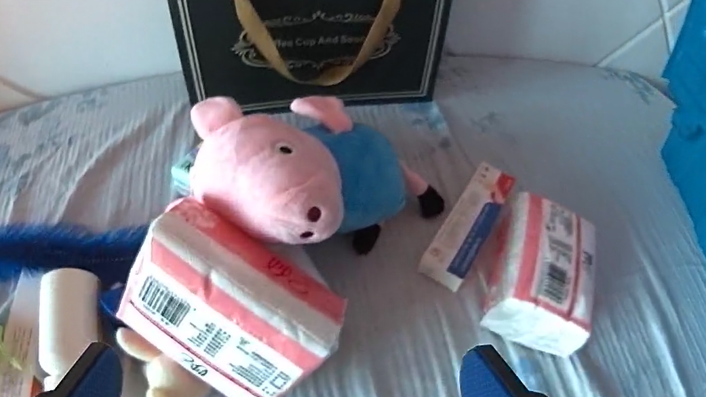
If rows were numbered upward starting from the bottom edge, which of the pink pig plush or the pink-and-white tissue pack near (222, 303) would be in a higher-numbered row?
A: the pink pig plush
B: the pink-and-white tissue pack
A
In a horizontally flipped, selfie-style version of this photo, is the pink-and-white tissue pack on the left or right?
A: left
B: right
B
